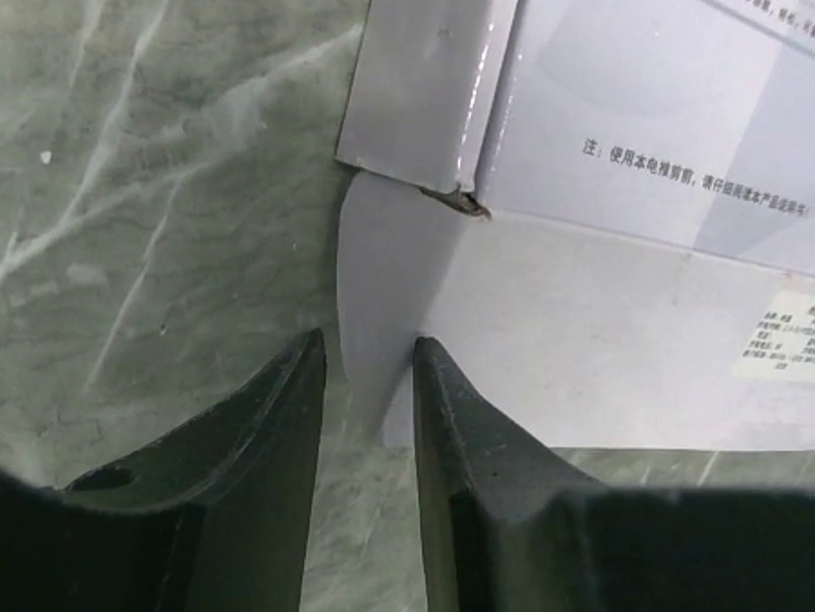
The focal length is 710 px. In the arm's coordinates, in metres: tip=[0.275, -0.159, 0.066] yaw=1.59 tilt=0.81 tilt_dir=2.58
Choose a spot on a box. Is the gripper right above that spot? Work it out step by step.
Box: at (661, 116)
Spot straight below the gripper: (277, 290)
Offset right in the picture ~ 0.068 m
Offset up in the picture ~ 0.050 m
Picture right, in the arm's axes = (cos(yaw), sin(yaw)) = (cos(1.59), sin(1.59)) = (-0.019, 1.000)
Picture up, in the arm's axes = (-sin(yaw), cos(yaw)) = (-1.000, -0.019)
Move = offset right * picture right + offset up * picture up = 0.068 * (-0.019, 1.000) + 0.050 * (-1.000, -0.019) = (-0.051, 0.067) m
Goal = tip + move = (0.275, -0.159) + (-0.051, 0.067) = (0.224, -0.092) m
Length of the move = sqrt((-0.051)**2 + 0.067**2) = 0.084 m
Lined up (within 0.02 m)? 0.084 >= 0.02, so no
